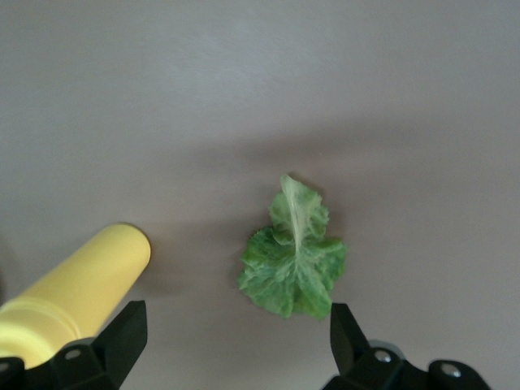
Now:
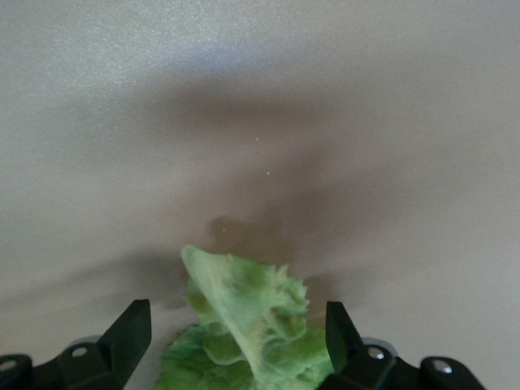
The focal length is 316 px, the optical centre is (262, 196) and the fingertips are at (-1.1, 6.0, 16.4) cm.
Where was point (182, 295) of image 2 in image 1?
[266, 207]
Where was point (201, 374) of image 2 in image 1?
[266, 253]
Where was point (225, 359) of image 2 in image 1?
[283, 241]
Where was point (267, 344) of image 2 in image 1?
[305, 238]
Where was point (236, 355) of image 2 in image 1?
[289, 240]
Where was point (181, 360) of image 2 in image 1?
[257, 244]
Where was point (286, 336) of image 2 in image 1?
[315, 234]
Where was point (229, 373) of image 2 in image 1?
[280, 254]
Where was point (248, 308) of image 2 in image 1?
[302, 210]
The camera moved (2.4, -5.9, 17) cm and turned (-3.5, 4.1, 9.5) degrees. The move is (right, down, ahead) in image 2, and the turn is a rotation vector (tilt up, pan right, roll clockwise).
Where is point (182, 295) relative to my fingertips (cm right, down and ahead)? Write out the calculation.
In image 1: (266, 207)
Lens distortion: small
Without the rotation = (266, 207) rotated by (3.5, -4.1, -9.5) degrees = (244, 189)
Shift in y = 189 - 295 = -106 px
Pixels from centre = 189 - 196 = -7 px
Depth = (focal length * move down - pixels from centre * move ahead) / shift = (316 * (-5.9) - (-7) * 17) / (-106) = (-1864.4 - (-119)) / (-106) = -1745.4 / (-106) = 16.5 cm
Right of the camera = (x - centre x) * depth / focal length = (182 - 262) * 16.5 / 316 = -4.2 cm
Down from the camera = (y - centre y) * depth / focal length = (295 - 196) * 16.5 / 316 = 5.2 cm
Offset = (right, down, depth) - fingertips = (-4.2, 5.2, 16.5) - (-1.1, 6.0, 16.4) = (-3.1, -0.8, 0.1) cm
Would closing now pinch that exact spot? maybe
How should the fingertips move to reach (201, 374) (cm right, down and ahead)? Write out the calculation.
In image 1: (266, 253)
Lens distortion: small
Without the rotation = (266, 253) rotated by (3.5, -4.1, -9.5) degrees = (251, 234)
Shift in y = 234 - 374 = -140 px
Pixels from centre = 234 - 196 = 38 px
Depth = (focal length * move down - pixels from centre * move ahead) / shift = (316 * (-5.9) - 38 * 17) / (-140) = (-1864.4 - 646) / (-140) = -2510.4 / (-140) = 17.9 cm
Right of the camera = (x - centre x) * depth / focal length = (201 - 262) * 17.9 / 316 = -3.5 cm
Down from the camera = (y - centre y) * depth / focal length = (374 - 196) * 17.9 / 316 = 10.1 cm
Offset = (right, down, depth) - fingertips = (-3.5, 10.1, 17.9) - (-1.1, 6.0, 16.4) = (-2.4, 4.1, 1.5) cm
Would closing now pinch that exact spot? no
